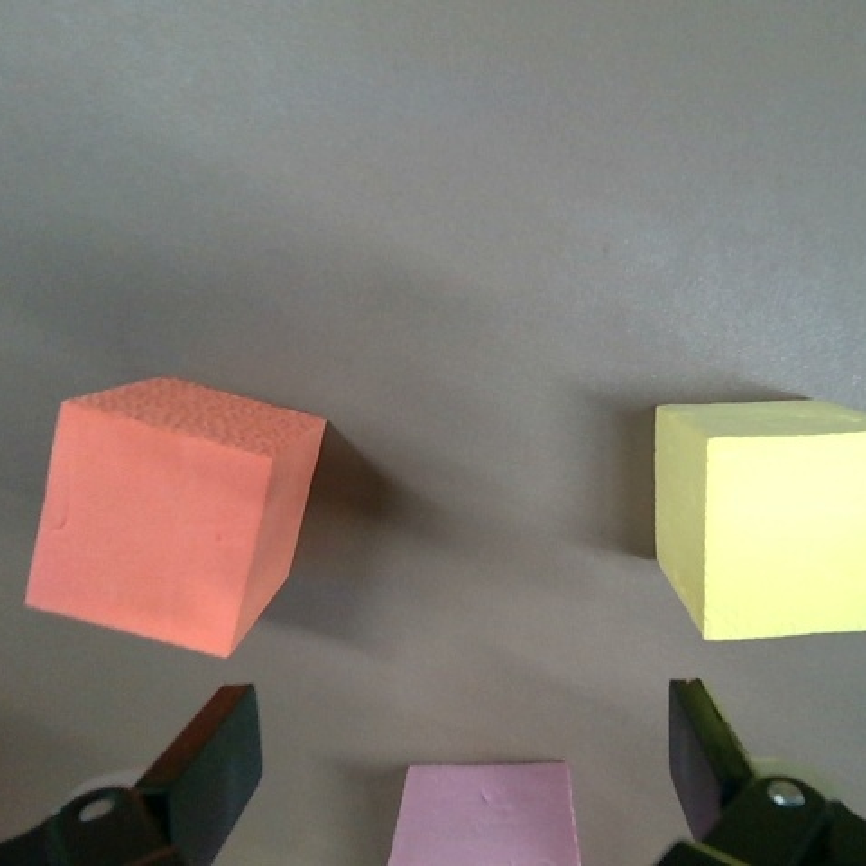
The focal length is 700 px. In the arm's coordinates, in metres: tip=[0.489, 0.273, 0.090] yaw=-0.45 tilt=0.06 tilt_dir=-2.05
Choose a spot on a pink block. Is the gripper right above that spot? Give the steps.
Pink block: at (179, 479)
Where the gripper would land: (479, 552)
Offset right in the picture ≈ -0.079 m
Offset up in the picture ≈ 0.043 m
Picture right, in the arm's axes = (cos(yaw), sin(yaw)) = (cos(-0.45), sin(-0.45)) = (0.900, -0.435)
Picture up, in the arm's axes = (-sin(yaw), cos(yaw)) = (0.435, 0.900)
Move = offset right × picture right + offset up × picture up = -0.079 × (0.900, -0.435) + 0.043 × (0.435, 0.900) = (-0.052, 0.073) m
Goal = tip + move = (0.489, 0.273) + (-0.052, 0.073) = (0.437, 0.346) m
Length of the move = √((-0.052)² + 0.073²) = 0.090 m
Lined up (within 0.02 m)? 0.090 ≥ 0.02, so no
